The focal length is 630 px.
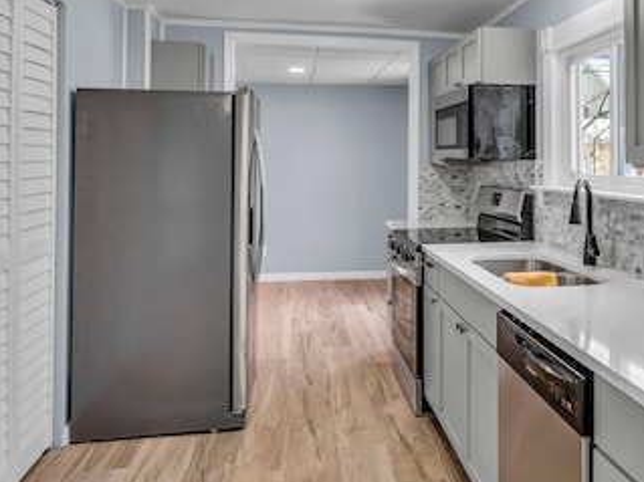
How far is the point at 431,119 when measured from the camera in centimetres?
426

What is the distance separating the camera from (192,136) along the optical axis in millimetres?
3099

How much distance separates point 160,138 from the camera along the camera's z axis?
3104mm

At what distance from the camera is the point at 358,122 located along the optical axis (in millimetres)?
7010

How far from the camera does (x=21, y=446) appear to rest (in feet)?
9.35

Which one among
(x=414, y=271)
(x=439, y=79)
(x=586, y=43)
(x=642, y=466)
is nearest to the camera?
(x=642, y=466)

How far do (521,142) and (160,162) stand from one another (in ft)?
5.97

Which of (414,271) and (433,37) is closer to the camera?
(414,271)

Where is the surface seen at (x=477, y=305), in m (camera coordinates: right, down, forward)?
(0.57, 0.23, 2.23)

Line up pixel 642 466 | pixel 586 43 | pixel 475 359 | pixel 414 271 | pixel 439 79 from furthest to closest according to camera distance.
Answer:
pixel 439 79 → pixel 414 271 → pixel 586 43 → pixel 475 359 → pixel 642 466

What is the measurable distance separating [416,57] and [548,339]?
322 cm

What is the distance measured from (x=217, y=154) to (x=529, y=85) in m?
1.65

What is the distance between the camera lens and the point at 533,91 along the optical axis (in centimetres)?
315

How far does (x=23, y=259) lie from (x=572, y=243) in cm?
231

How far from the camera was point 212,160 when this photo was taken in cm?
311

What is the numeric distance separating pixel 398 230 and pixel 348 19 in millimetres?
1453

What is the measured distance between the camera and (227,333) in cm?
322

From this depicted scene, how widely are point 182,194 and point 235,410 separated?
1.07 metres

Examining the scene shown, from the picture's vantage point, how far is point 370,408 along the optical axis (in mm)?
3405

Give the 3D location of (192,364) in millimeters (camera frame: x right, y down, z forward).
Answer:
(-588, 577, 3223)

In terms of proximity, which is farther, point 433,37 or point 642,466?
point 433,37

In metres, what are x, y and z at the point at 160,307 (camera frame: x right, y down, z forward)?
(-0.74, 0.30, 3.19)
